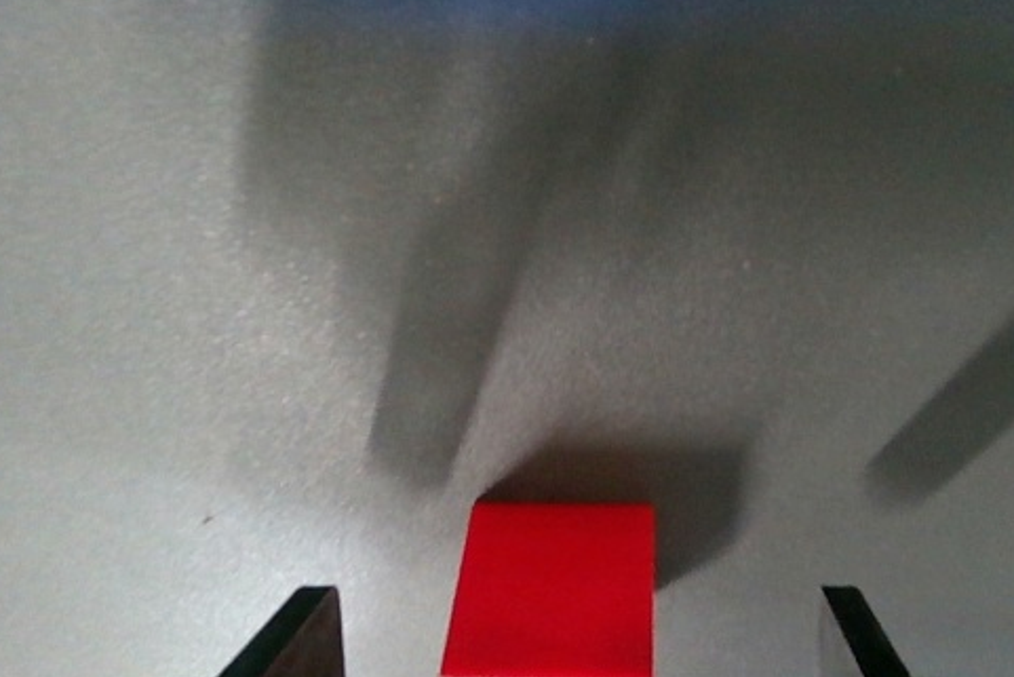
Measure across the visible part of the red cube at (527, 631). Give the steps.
True size ≈ 3.4 cm
Edge pixels: (450, 631), (652, 631)
Apparent size = 652 - 450 = 202 px
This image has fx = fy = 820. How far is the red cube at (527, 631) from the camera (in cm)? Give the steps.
Distance = focal length · true size / apparent size = 820 · 3.4 / 202 = 13.8 cm
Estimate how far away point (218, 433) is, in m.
0.152
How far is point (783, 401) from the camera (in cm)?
14.0
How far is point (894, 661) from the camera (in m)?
0.119
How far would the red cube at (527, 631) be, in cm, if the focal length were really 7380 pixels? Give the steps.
Distance = focal length · true size / apparent size = 7380 · 3.4 / 202 = 124.2 cm
